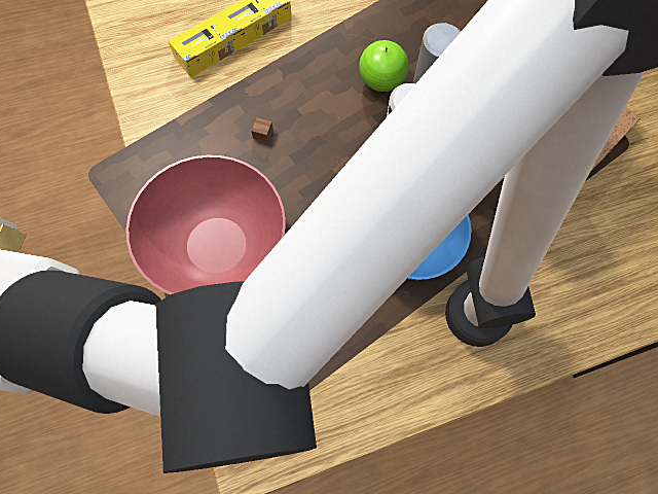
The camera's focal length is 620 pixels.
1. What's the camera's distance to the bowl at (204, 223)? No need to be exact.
Roughly 82 cm from the viewpoint.
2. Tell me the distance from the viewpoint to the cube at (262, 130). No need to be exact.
Somewhere near 85 cm.
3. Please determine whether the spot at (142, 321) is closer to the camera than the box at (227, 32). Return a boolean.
True
